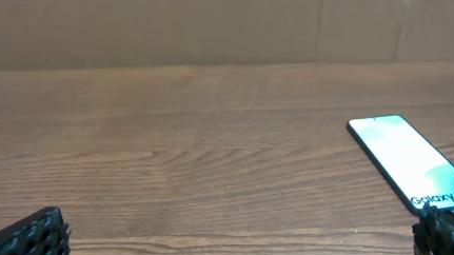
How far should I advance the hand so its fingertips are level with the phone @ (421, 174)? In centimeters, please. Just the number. 21.1
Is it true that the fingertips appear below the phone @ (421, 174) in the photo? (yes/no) Yes.
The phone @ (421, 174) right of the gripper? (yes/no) Yes.
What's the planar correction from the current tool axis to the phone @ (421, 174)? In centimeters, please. right by 19.5, down by 14.3
